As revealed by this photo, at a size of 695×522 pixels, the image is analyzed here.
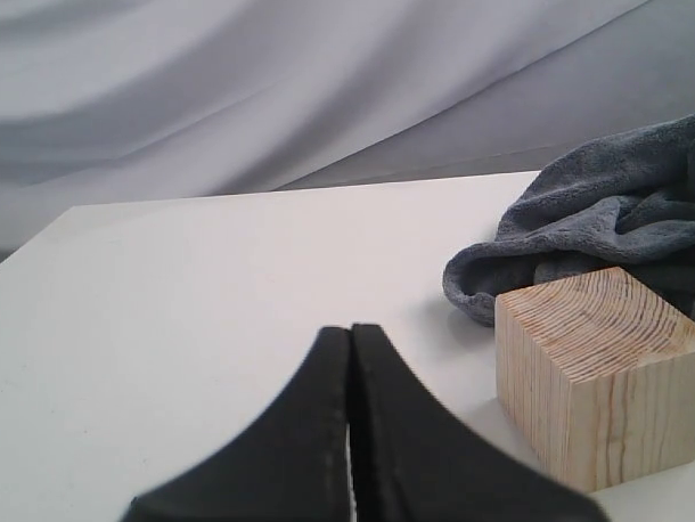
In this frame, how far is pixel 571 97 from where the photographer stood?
0.984 meters

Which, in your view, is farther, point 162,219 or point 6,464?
point 162,219

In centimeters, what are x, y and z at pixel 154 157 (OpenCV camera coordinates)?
(-36.2, -19.3, 104.7)

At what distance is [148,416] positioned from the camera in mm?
383

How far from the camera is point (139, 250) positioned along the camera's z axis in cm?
60.0

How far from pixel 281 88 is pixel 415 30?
249mm

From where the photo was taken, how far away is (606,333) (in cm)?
27.0

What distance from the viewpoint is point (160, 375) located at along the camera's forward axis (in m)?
0.418

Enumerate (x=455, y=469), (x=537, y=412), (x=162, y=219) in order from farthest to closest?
(x=162, y=219) > (x=537, y=412) > (x=455, y=469)

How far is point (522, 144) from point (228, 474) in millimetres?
1059

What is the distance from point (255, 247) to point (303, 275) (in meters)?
0.081

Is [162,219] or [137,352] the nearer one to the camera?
[137,352]

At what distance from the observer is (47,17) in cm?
88.8

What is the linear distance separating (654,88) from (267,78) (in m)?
0.672

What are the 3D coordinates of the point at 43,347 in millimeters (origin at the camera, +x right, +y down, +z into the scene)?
(-251, 71, 470)

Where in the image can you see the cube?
(598, 380)

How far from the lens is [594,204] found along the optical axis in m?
0.385

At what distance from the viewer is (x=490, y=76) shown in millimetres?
972
